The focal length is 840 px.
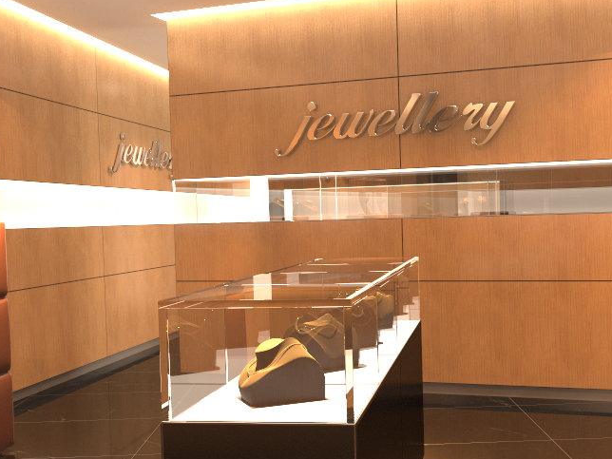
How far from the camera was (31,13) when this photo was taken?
757cm

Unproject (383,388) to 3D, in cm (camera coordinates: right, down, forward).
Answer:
(29, 59, 311)

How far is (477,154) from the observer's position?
6617mm

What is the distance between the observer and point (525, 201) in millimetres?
6483

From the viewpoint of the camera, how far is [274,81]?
7.28 metres

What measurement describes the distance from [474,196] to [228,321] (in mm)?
4406

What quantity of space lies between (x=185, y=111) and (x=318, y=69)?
51.7 inches

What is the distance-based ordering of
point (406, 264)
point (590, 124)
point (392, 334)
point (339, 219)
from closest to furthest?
1. point (392, 334)
2. point (406, 264)
3. point (590, 124)
4. point (339, 219)

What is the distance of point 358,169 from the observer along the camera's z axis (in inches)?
276

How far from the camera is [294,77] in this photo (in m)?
7.21

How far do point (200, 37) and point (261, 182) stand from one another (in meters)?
1.41

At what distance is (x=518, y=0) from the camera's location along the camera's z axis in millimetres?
6467

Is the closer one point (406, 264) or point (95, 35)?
point (406, 264)

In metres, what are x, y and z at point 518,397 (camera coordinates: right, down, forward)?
(1.69, 1.34, 6.57)

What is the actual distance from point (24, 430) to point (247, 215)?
252cm

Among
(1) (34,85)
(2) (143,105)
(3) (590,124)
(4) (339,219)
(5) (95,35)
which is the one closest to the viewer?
(3) (590,124)

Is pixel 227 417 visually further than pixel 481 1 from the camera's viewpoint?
No

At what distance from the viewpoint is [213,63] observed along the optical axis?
7.51 metres

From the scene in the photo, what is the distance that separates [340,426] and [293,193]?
15.9 feet

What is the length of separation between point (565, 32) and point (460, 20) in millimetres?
829

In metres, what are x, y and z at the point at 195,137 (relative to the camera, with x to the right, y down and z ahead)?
(-0.98, -0.82, 7.60)

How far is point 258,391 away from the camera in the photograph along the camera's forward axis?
2544 mm

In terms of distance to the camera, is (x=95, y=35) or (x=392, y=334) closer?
(x=392, y=334)
